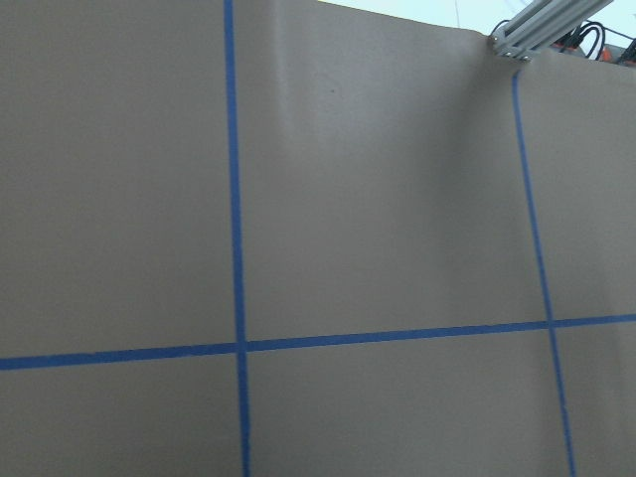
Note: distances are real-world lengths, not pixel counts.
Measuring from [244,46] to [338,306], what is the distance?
0.305 meters

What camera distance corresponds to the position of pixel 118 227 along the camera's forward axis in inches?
17.11

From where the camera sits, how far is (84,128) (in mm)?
439

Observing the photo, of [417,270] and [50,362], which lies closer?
[50,362]

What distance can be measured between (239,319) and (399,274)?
7.46 inches

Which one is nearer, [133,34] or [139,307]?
[139,307]

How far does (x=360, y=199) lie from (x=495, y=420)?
30.2 centimetres

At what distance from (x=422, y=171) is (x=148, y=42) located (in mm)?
338

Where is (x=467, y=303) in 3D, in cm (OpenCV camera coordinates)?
(17.9, 7.5, 55.5)

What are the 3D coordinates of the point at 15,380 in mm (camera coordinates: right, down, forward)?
(-254, 116, 385)

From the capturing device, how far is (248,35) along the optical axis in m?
0.516

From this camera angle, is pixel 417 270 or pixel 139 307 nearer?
pixel 139 307

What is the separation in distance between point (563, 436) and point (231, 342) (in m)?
0.429

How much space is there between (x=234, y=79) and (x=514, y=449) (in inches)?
20.84

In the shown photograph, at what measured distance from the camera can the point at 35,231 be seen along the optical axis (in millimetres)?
410

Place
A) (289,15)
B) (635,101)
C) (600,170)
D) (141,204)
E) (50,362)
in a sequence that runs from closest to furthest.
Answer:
(50,362)
(141,204)
(289,15)
(600,170)
(635,101)

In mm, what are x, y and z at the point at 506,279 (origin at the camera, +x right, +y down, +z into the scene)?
(236, 48, 581)

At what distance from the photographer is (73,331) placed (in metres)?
0.407

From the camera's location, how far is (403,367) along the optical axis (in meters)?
0.511

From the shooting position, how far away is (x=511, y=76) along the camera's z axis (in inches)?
25.49

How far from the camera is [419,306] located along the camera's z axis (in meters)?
0.531

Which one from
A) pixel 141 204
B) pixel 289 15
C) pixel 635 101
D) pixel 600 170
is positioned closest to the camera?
pixel 141 204

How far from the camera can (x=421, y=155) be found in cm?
57.0
